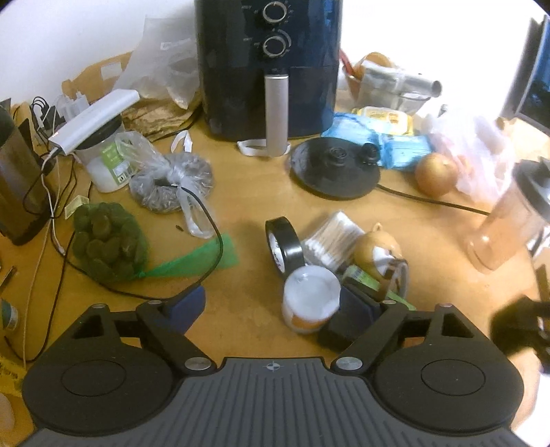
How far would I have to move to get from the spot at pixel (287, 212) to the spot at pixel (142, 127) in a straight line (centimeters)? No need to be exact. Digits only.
39
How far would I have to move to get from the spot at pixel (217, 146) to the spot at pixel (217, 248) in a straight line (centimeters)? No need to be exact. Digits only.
23
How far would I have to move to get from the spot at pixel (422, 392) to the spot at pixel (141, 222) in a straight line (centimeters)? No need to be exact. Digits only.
39
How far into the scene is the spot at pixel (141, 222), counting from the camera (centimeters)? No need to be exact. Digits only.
35
